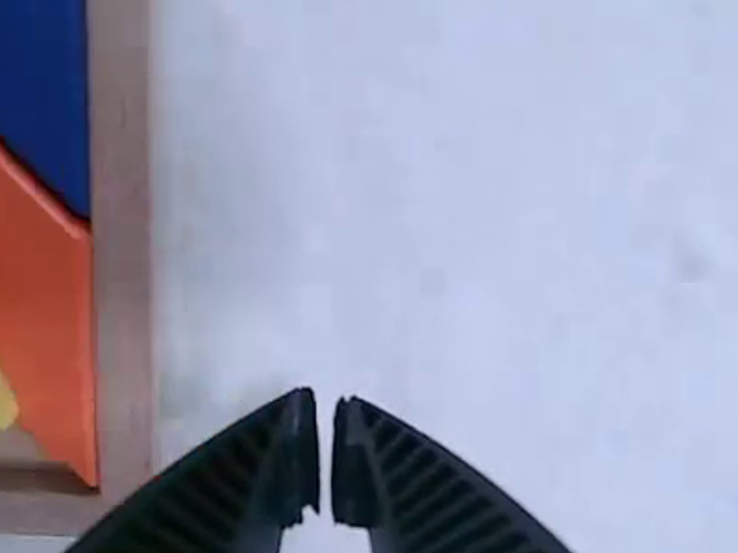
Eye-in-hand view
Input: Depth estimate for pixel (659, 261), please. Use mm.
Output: 148
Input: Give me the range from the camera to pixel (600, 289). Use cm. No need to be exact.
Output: 15
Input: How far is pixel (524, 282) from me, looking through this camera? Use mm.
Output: 150
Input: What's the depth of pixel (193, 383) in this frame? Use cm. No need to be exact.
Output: 16
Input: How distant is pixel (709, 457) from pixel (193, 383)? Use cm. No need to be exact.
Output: 10
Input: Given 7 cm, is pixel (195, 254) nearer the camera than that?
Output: no
